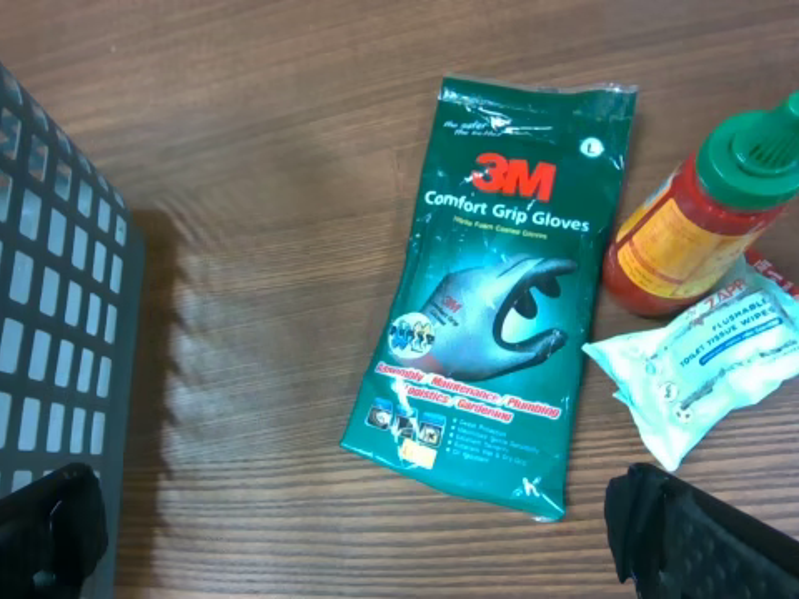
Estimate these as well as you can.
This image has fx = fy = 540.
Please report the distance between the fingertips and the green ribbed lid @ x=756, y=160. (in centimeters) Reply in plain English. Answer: From the fingertips, the distance to the green ribbed lid @ x=756, y=160 comes to 21 centimeters.
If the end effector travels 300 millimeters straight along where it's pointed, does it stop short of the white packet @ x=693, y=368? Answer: Nope.
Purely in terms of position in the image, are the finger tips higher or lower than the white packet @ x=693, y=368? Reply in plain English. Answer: In the image, the finger tips appear lower than the white packet @ x=693, y=368.
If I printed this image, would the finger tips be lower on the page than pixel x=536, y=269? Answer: Yep.
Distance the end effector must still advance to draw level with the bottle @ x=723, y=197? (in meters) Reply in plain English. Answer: Along where the gripper points, the separation between its tips and the bottle @ x=723, y=197 is 0.15 meters.
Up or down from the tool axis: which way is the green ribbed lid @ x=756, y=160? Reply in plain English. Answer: For pointing at the green ribbed lid @ x=756, y=160, the required vertical shift in the gripper's frame is up.
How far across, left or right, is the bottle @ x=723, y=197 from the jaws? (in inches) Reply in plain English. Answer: The lateral shift required before the jaws line up with the bottle @ x=723, y=197 is 6 inches right.
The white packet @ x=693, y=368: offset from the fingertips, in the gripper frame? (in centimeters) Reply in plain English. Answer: The fingertips will meet the white packet @ x=693, y=368 after a gripper-frame move of 19 centimeters right, 10 centimeters down and 19 centimeters forward.
